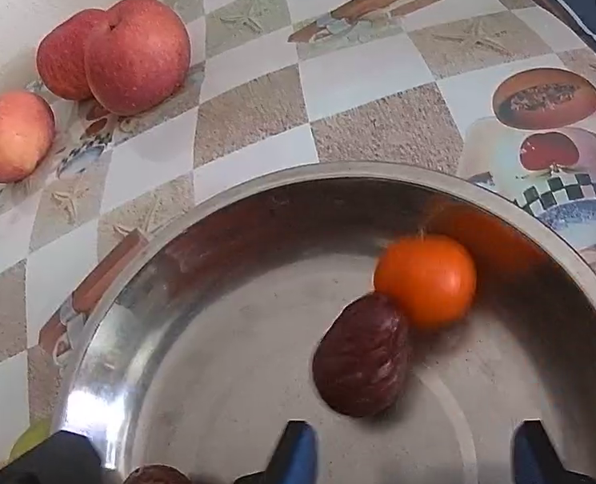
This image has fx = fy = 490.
Judging by depth only, is the spot at pixel (x=442, y=482) nearer to the viewer than the spot at pixel (x=114, y=361)? True or false? true
Assess if the spot at pixel (x=566, y=314) is at a larger distance from the camera than the spot at pixel (x=523, y=9). True or false? false
Please determine whether the spot at pixel (x=254, y=207) is closer to the camera than the date at (x=363, y=357). True or false? false
